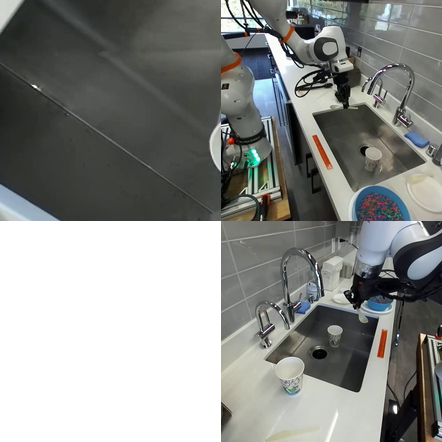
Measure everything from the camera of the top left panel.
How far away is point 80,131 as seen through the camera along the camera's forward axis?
607 millimetres

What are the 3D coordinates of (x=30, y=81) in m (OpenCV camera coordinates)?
(-0.085, -0.031, 0.599)

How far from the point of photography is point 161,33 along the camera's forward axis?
53.3 cm

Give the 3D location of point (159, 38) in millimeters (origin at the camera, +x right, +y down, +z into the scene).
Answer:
(50, -72, 537)

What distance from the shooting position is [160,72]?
1.841 ft

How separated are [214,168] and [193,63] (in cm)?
14.4

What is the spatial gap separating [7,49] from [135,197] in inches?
8.28

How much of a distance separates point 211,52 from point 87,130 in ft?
0.567

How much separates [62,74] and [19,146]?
0.098m

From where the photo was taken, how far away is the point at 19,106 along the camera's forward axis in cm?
57.8

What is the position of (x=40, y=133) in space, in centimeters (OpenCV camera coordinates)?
(-7.2, 2.5, 56.8)

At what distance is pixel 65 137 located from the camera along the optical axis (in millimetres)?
588

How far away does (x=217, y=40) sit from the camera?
52.4 cm

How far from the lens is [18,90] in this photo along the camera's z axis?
1.931ft

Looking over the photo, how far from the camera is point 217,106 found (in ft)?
1.874

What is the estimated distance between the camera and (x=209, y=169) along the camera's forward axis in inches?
24.49
